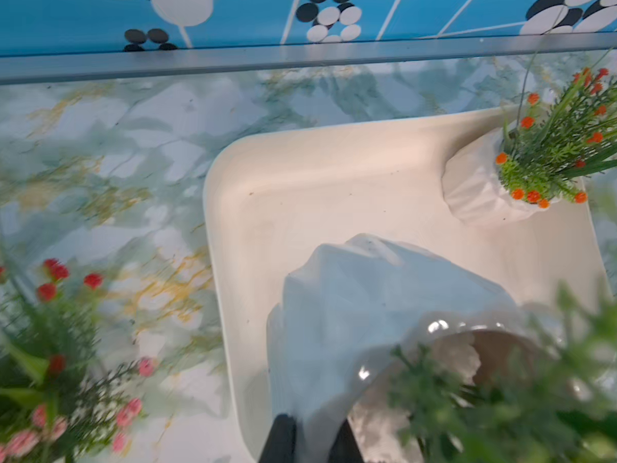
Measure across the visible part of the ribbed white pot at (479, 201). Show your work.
Actual size ~ 8.4 cm
Opposite edges: (464, 147), (502, 223)
Apparent size = sqrt((502 - 464)**2 + (223 - 147)**2) = 85 px
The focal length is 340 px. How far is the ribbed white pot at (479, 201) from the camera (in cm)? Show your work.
Distance = focal length * actual size / apparent size = 340 * 8.4 / 85 = 33.6 cm
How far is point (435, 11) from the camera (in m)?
0.401
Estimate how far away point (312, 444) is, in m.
0.080
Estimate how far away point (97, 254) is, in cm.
31.4
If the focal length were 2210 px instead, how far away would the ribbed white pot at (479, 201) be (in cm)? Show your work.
Distance = focal length * actual size / apparent size = 2210 * 8.4 / 85 = 218.4 cm
